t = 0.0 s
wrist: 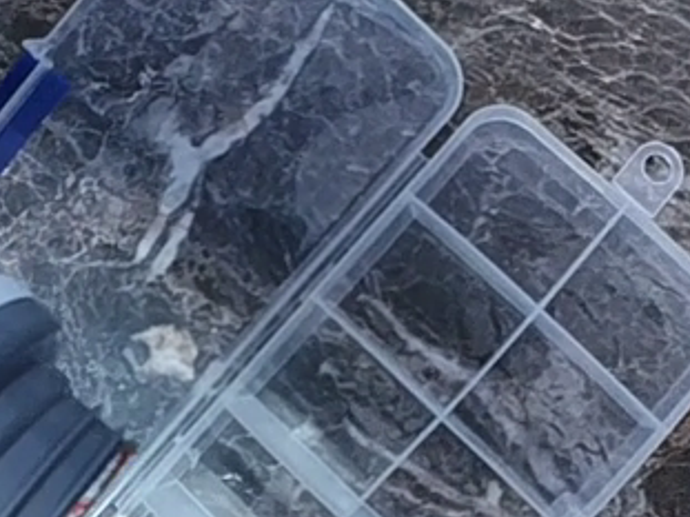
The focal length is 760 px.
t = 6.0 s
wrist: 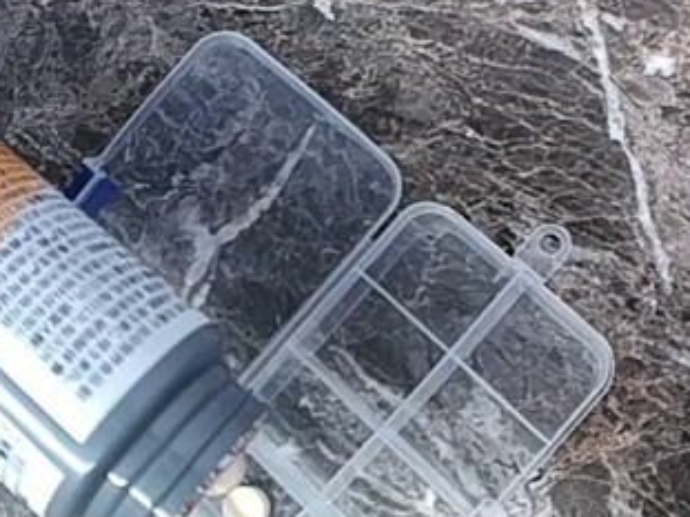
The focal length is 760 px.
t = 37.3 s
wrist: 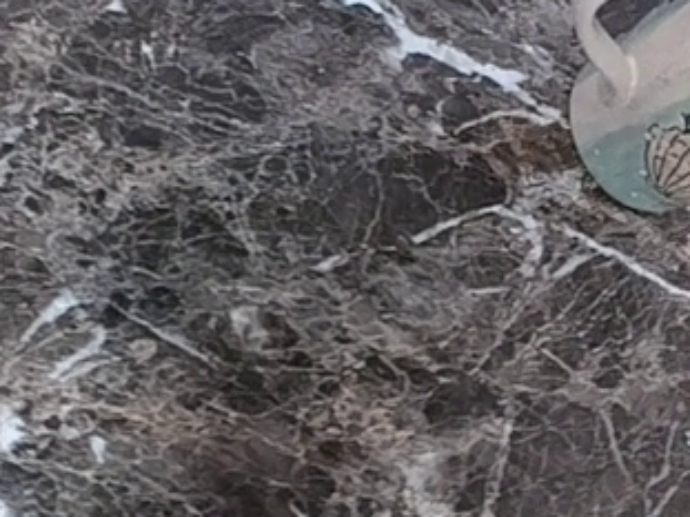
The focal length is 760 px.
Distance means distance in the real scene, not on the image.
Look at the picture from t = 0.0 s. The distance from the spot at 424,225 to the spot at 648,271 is 4.6 centimetres.
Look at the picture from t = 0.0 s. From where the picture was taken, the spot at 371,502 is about 14.6 centimetres away.
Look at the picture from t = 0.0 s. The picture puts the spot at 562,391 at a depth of 14.3 centimetres.
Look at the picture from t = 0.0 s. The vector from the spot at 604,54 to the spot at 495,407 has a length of 7.6 centimetres.
